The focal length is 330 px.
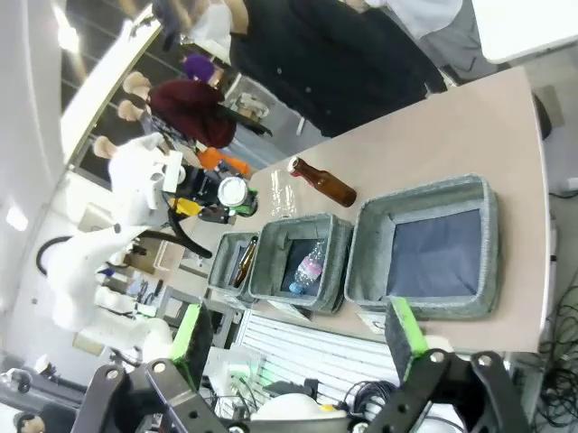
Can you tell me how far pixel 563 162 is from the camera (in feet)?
3.679

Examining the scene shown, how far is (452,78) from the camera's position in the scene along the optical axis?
3.732ft

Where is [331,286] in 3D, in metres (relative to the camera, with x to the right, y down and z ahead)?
(0.092, 0.140, 0.699)

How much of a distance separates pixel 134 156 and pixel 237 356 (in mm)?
792

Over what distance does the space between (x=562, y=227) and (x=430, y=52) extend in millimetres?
918

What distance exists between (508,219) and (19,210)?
4.916m

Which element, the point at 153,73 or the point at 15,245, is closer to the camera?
the point at 15,245

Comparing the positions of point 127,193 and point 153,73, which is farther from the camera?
point 153,73

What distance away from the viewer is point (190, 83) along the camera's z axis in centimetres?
214.1

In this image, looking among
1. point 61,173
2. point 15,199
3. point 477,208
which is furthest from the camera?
point 61,173

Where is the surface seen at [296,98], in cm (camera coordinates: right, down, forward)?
(2.3, -40.9, 102.8)

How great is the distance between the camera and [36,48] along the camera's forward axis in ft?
6.076

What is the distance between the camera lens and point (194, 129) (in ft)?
7.424

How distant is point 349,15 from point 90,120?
6.217 metres

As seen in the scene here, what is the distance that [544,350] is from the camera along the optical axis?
914 millimetres

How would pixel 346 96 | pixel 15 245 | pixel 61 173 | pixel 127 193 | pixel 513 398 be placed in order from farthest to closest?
pixel 61 173 > pixel 15 245 > pixel 346 96 > pixel 127 193 > pixel 513 398

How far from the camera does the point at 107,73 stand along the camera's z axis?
519.7 centimetres

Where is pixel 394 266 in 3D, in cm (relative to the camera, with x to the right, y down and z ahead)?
(21.5, 9.1, 64.5)

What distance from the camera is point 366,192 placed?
2.674 feet

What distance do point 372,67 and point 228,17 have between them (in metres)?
0.440

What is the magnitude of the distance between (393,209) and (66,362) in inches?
245.51

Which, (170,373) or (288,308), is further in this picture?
(288,308)

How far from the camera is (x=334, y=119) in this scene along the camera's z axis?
1.064 metres
